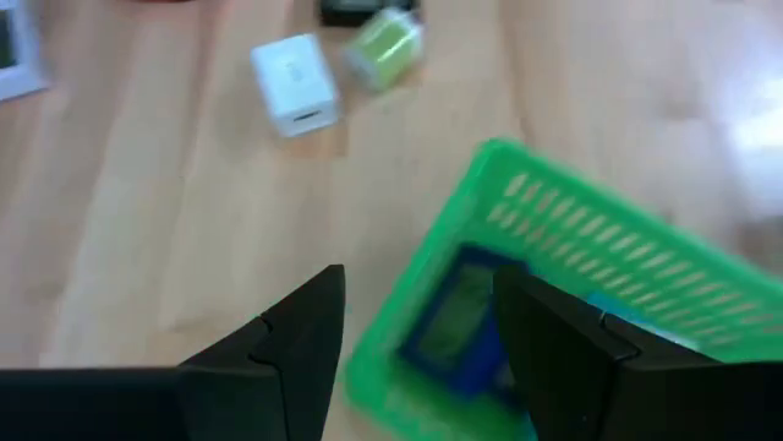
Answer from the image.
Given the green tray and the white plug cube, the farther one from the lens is the white plug cube.
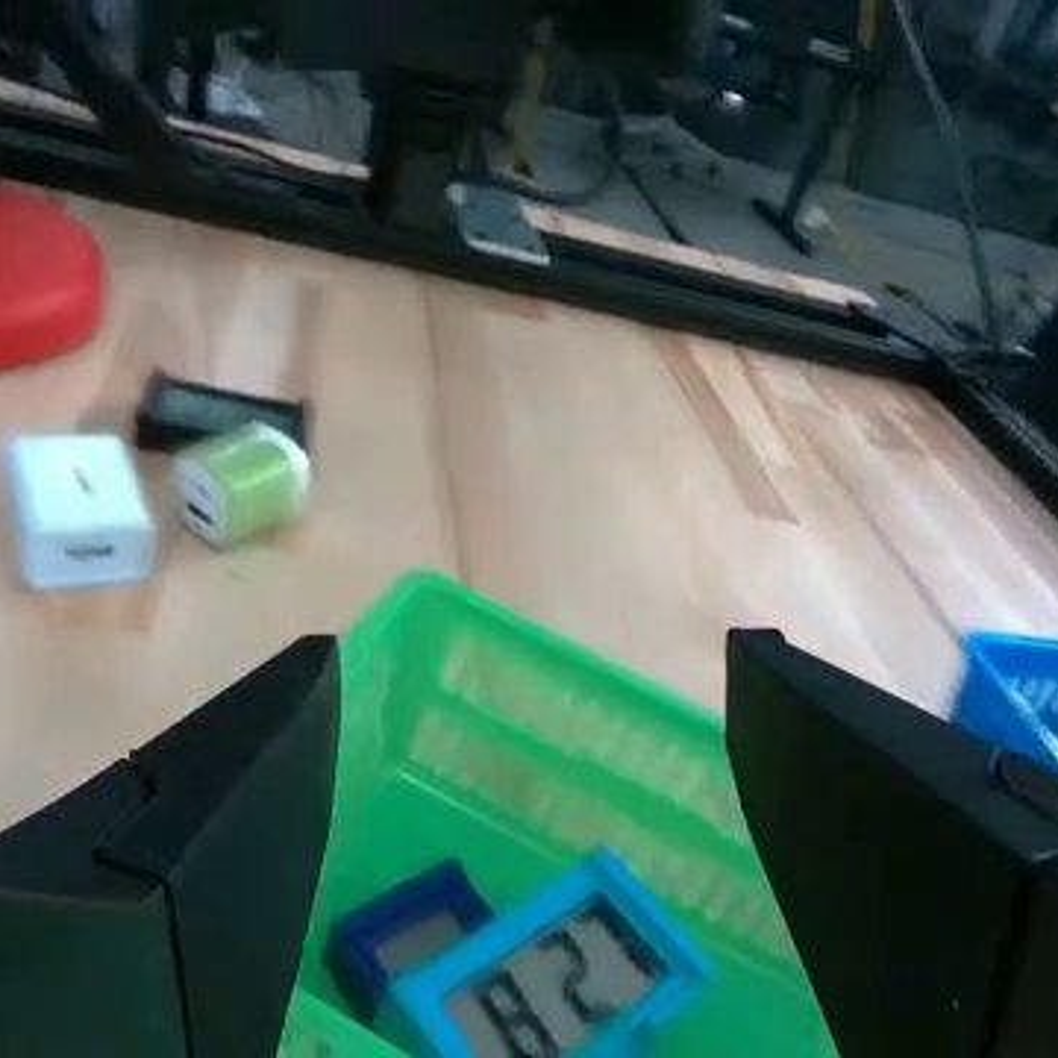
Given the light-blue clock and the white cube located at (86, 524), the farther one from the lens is the white cube.
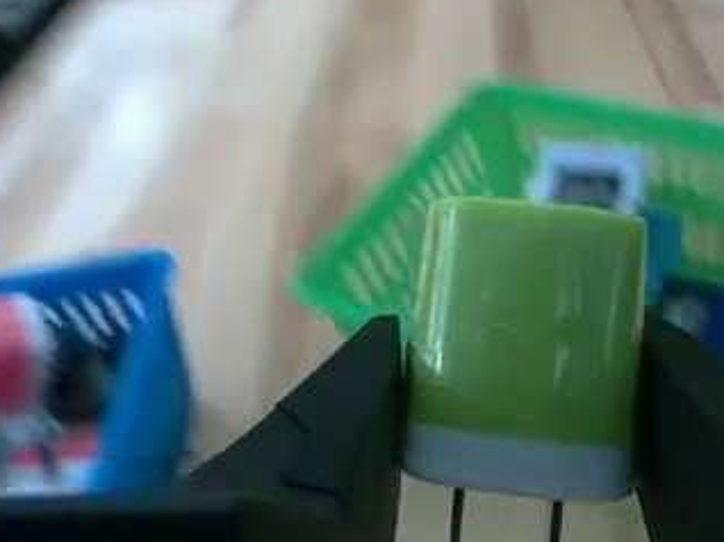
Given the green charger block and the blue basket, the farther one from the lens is the blue basket.
